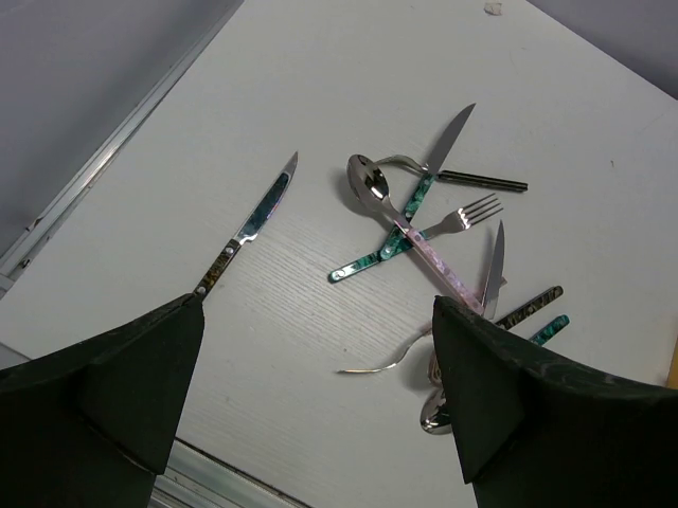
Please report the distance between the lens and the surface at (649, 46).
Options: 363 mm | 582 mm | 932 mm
582 mm

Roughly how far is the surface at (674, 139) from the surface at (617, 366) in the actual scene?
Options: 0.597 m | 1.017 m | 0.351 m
0.351 m

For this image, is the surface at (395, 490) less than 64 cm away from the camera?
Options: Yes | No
Yes

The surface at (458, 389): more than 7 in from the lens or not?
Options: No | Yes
No

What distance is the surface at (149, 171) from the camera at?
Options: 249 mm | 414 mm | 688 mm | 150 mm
414 mm

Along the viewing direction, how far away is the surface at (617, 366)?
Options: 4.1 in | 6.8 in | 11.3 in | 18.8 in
18.8 in

